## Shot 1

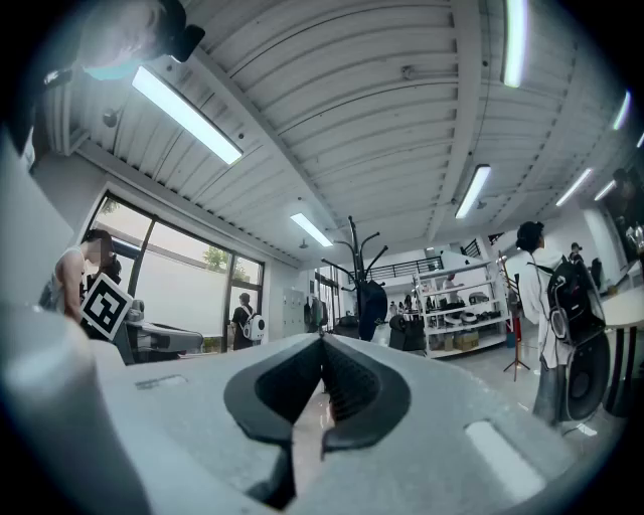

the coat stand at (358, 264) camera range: 0.79 m
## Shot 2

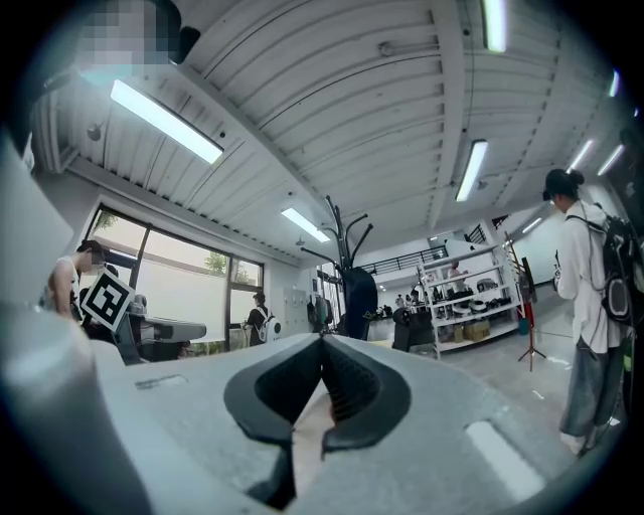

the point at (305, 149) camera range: 1.44 m
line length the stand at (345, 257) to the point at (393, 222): 2.85 m
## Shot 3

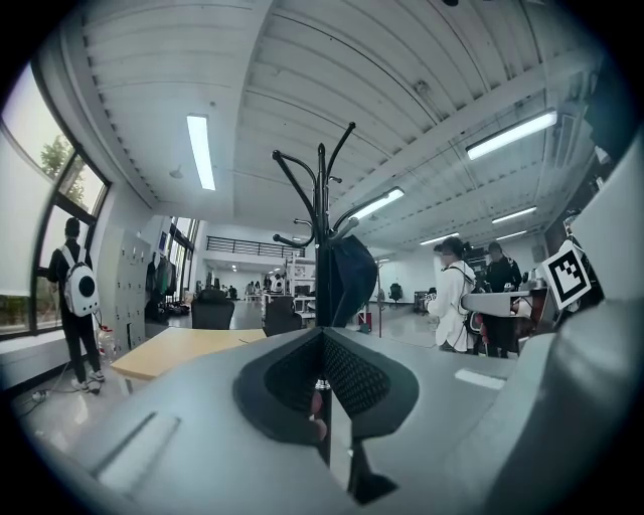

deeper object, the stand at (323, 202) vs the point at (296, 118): The point at (296, 118)
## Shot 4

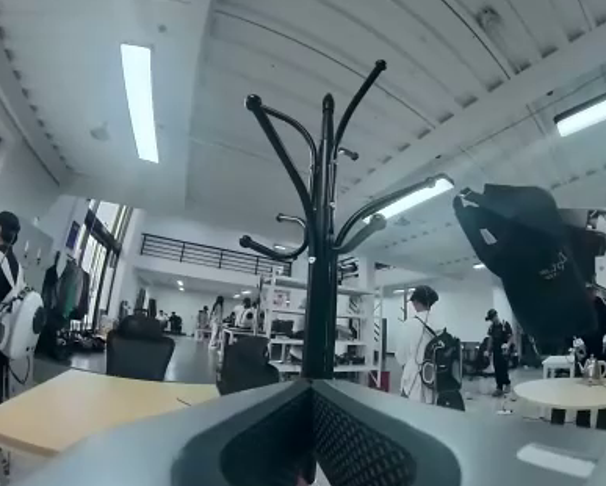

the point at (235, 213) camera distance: 3.58 m
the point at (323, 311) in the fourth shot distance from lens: 0.33 m
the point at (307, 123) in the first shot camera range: 1.14 m
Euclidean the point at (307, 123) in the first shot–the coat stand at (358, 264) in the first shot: 1.42 m
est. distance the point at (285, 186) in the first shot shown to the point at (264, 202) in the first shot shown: 0.48 m
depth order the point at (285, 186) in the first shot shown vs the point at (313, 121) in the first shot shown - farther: The point at (285, 186) in the first shot shown
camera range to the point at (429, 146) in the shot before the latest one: 1.29 m
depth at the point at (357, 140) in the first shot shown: 1.33 m
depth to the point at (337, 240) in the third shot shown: 0.37 m
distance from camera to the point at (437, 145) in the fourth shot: 1.79 m
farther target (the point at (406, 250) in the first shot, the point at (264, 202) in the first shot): The point at (406, 250) in the first shot
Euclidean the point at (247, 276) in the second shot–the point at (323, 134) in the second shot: 3.08 m
